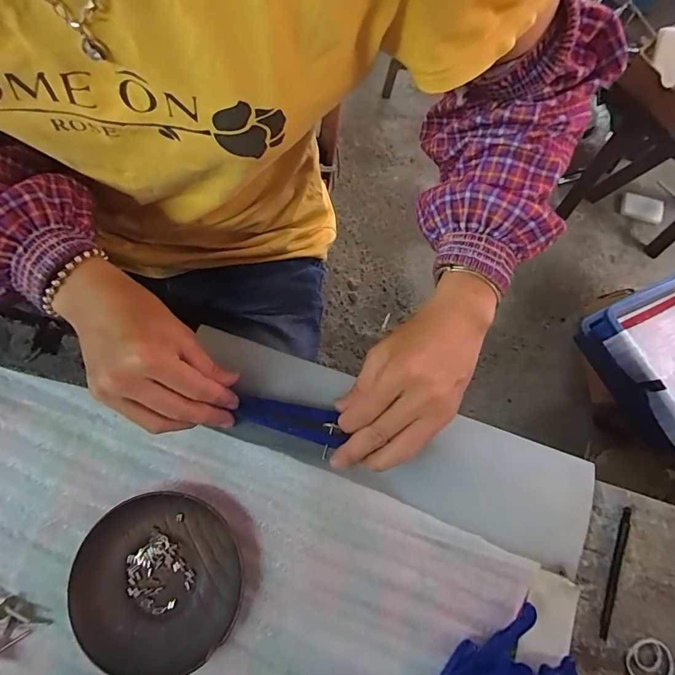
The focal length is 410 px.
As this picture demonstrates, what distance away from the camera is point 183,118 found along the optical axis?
246mm

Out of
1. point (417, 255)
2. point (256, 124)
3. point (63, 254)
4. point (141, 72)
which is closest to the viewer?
point (141, 72)

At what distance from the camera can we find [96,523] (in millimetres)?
300

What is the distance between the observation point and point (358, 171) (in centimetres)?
106.6

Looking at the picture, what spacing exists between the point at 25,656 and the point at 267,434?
0.218 m

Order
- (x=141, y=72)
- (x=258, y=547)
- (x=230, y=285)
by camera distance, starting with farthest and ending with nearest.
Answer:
(x=230, y=285) > (x=258, y=547) > (x=141, y=72)

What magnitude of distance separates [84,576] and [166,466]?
8.5cm

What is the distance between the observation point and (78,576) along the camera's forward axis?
0.285 m

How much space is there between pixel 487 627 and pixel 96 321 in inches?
13.87

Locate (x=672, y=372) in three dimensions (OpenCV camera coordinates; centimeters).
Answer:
(59.9, 6.3, 74.0)

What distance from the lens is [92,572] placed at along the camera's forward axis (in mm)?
288

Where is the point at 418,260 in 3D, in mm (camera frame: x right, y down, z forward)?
(202, -190, 1026)

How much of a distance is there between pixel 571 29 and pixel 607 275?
94.6cm

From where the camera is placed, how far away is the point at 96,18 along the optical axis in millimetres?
194

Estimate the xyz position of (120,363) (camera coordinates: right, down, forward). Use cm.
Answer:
(-13.2, 1.5, 25.1)

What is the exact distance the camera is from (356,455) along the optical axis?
290mm

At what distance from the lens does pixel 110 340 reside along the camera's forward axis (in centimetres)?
25.9

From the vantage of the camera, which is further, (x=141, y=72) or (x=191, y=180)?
(x=191, y=180)

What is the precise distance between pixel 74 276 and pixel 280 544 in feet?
0.780

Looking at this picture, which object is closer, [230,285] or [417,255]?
[230,285]

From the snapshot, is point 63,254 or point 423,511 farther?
point 423,511

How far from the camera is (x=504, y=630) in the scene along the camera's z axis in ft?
0.977

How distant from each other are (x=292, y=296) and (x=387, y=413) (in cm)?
21.7
